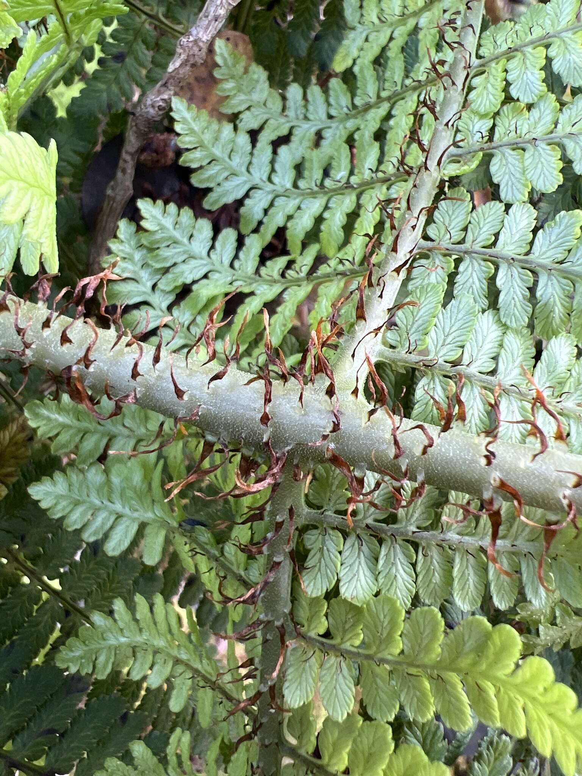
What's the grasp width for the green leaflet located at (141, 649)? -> The breadth of the green leaflet located at (141, 649) is about 0.8 inches.
